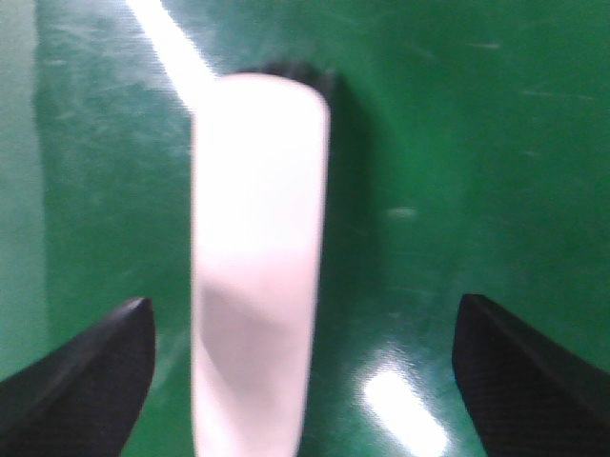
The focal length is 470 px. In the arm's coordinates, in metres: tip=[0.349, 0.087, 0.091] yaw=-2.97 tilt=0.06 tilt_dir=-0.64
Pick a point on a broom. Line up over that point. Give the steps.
Broom: pixel (258, 238)
Going straight down, the gripper lands at: (308, 283)
Gap right in the image ≈ -0.015 m
Gap up in the image ≈ 0.015 m
Image right, in the arm's axes = (cos(yaw), sin(yaw)) = (cos(-2.97), sin(-2.97)) = (-0.985, -0.171)
Image up, in the arm's axes = (-sin(yaw), cos(yaw)) = (0.171, -0.985)
Move = gap right · image right + gap up · image up = -0.015 · (-0.985, -0.171) + 0.015 · (0.171, -0.985) = (0.017, -0.012) m
Goal = tip + move = (0.349, 0.087) + (0.017, -0.012) = (0.366, 0.075) m
Length of the move = √(0.017² + (-0.012)²) = 0.021 m
Lined up to begin with (within 0.02 m)? 0.021 ≥ 0.02, so no
